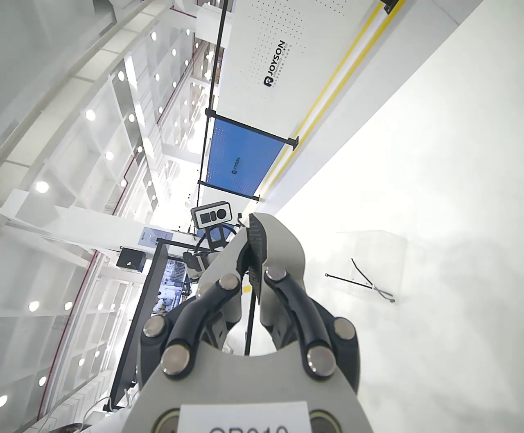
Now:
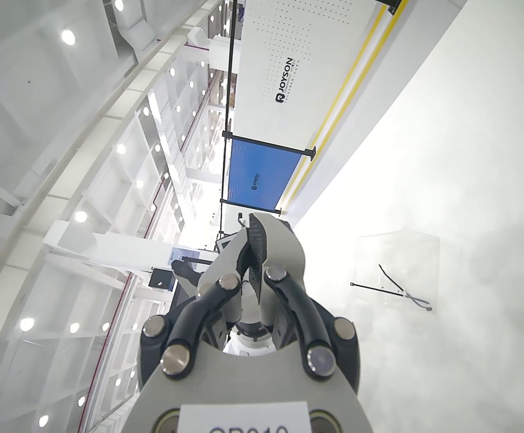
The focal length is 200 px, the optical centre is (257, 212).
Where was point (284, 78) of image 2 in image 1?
[274, 61]
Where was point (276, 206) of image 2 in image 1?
[255, 193]
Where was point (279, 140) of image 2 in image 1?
[263, 125]
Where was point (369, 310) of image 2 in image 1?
[339, 298]
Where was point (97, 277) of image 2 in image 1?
[59, 253]
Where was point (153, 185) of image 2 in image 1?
[125, 158]
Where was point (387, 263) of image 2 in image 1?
[359, 258]
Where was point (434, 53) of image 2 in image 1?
[428, 66]
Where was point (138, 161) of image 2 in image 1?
[109, 130]
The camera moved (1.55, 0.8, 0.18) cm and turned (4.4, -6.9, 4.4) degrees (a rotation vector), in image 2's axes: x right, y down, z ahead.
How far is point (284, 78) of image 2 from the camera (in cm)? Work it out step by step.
Match in image 1: (274, 61)
Lens distortion: too large to triangulate
Estimated depth ≈ 160.1 cm
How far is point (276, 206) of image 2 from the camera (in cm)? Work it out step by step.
Match in image 1: (255, 193)
Lens distortion: small
Without the rotation = (255, 193) rotated by (-4.4, 6.9, -4.4) degrees = (278, 208)
Disparity in x = 278 - 276 = 2 px, too small to triangulate
Estimated depth ≈ 307.7 cm
